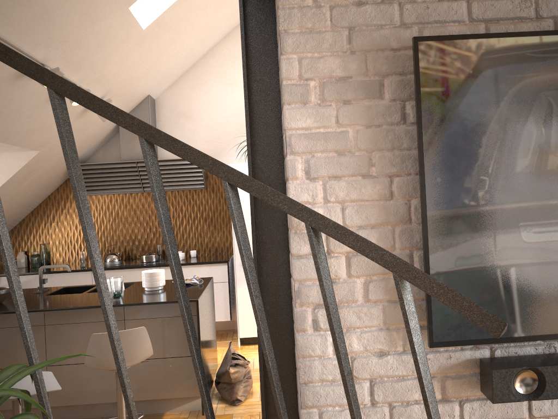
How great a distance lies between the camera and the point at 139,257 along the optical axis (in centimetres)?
602

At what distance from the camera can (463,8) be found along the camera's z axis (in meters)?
1.39

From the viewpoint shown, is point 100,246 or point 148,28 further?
point 100,246

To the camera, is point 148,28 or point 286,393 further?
point 148,28

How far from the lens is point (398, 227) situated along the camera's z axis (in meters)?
1.38

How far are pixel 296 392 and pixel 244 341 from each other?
399 centimetres

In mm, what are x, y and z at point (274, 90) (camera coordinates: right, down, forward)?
(-15, -313, 1531)

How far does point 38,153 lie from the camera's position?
4773 millimetres

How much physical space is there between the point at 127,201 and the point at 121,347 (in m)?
4.98

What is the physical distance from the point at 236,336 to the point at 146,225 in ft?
5.79

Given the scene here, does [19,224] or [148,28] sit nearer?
[148,28]

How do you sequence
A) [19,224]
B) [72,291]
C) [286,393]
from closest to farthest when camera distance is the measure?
[286,393]
[72,291]
[19,224]

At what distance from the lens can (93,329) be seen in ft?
12.1

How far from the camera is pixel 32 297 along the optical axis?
3822 millimetres

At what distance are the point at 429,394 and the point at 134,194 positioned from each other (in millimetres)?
5352

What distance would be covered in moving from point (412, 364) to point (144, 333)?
6.52ft

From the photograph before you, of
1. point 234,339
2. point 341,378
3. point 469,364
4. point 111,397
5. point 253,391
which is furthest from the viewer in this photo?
point 234,339

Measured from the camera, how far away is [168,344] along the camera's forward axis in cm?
369

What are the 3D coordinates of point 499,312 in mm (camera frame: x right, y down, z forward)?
(597, 334, 1308)

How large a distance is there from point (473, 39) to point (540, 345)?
0.88 m

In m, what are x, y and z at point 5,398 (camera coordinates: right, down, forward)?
(-0.63, 0.48, 1.11)

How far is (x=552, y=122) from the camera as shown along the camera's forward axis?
1307mm

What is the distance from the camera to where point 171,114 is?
239 inches
